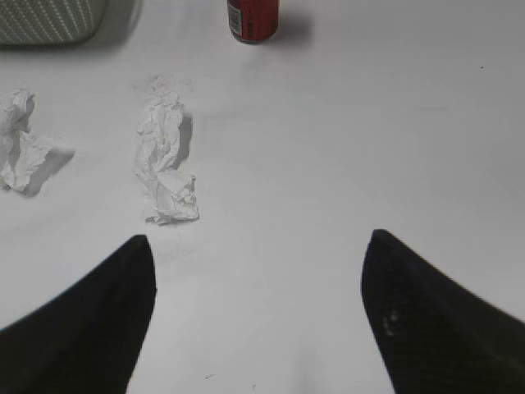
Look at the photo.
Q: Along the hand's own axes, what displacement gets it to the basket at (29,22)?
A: 223 mm left, 51 mm up and 341 mm forward from the fingertips.
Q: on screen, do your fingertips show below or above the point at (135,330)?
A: The fingertips appear above the point at (135,330) in the image.
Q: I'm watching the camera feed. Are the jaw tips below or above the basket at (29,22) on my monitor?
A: The jaw tips appear below the basket at (29,22) in the image.
